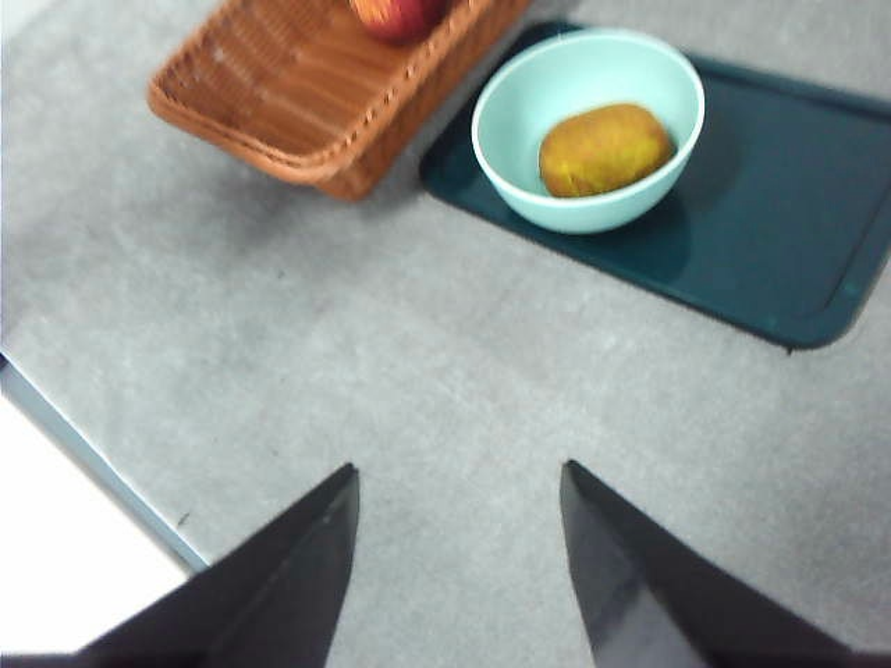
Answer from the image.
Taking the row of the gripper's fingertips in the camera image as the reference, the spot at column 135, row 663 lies below it.
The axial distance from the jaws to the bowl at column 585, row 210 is 21.6 centimetres.
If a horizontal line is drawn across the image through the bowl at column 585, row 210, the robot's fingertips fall below it.
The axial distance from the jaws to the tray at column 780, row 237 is 22.6 centimetres.
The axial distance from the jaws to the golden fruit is 24.4 centimetres.
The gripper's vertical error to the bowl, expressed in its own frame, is 1.4 centimetres up.
